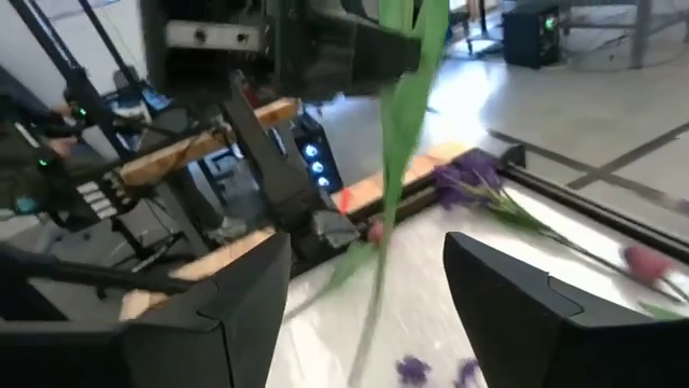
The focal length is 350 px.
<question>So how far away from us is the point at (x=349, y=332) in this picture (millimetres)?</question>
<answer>About 459 millimetres from the camera.</answer>
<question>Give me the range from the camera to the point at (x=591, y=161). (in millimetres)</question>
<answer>1911 millimetres or so.</answer>
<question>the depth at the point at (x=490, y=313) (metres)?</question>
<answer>0.081 metres, roughly.</answer>
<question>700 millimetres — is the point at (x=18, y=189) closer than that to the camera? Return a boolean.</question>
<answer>False</answer>
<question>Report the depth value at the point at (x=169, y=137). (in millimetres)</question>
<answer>1581 millimetres, roughly.</answer>
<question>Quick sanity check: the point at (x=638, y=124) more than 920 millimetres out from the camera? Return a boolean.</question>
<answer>True</answer>
